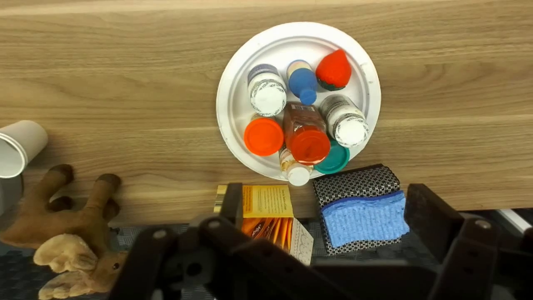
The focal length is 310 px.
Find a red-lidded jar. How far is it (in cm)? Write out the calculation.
Pixel: (308, 143)
Edge pixels: (284, 137), (325, 128)
Apparent size = √((325 - 284)² + (137 - 128)²) = 42 px
True size ≈ 5.0 cm
Distance = focal length · true size / apparent size = 310 · 5.0 / 42 = 36.9 cm
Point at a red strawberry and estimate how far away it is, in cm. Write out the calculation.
Pixel: (334, 70)
Edge pixels: (326, 55), (343, 88)
Apparent size = √((343 - 326)² + (88 - 55)²) = 37 px
True size ≈ 4.3 cm
Distance = focal length · true size / apparent size = 310 · 4.3 / 37 = 36.0 cm
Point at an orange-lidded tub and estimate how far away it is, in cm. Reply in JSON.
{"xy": [263, 136], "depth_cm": 38.8}
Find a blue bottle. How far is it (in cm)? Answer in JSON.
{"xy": [302, 81], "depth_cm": 34.8}
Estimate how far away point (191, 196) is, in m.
0.488
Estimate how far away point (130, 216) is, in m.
0.501
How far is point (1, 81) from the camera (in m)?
0.397
